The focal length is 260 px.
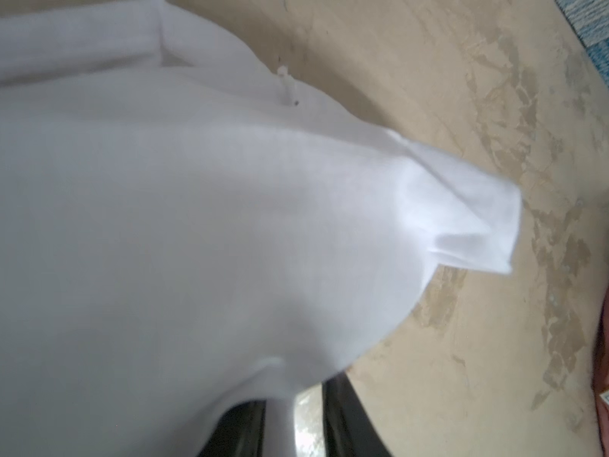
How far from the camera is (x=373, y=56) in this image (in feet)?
0.484

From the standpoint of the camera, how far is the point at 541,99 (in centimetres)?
23.6

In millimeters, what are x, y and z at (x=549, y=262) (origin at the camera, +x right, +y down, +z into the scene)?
(231, 29, 251)

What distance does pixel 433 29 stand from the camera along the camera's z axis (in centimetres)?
16.9

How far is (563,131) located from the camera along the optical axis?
25.6cm

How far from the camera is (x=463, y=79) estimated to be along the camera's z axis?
0.185 meters

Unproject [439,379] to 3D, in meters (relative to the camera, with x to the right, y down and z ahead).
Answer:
(0.094, 0.098, 0.184)

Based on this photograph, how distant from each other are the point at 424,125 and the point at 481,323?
148 millimetres

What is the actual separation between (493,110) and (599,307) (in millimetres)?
275

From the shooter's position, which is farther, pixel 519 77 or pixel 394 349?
pixel 519 77

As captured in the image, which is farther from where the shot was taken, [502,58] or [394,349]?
[502,58]

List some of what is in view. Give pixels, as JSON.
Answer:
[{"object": "cloth", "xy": [180, 237]}]

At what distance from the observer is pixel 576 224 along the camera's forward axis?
27.5cm

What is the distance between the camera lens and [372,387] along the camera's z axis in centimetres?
15.6

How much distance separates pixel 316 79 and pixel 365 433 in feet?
0.448

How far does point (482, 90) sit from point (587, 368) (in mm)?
314

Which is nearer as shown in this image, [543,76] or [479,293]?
[479,293]

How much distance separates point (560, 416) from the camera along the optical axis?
271 millimetres
